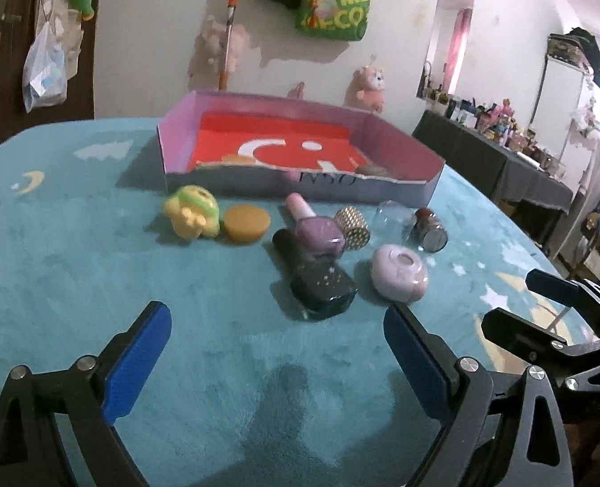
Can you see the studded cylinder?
yes

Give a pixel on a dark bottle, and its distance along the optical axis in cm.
(314,279), 17 cm

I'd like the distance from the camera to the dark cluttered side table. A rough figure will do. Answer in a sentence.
In this image, the depth of the dark cluttered side table is roughly 93 cm.

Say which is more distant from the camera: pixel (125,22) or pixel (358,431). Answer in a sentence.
Between pixel (125,22) and pixel (358,431), the more distant from the lens is pixel (125,22).

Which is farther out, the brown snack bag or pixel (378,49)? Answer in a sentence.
I'd need a view that shows the brown snack bag, and this one doesn't.

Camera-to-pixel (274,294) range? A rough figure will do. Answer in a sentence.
From the viewpoint of this photo, pixel (274,294) is 18 cm away.

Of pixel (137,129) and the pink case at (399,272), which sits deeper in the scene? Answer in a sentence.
Between pixel (137,129) and the pink case at (399,272), the object deeper in the scene is pixel (137,129).

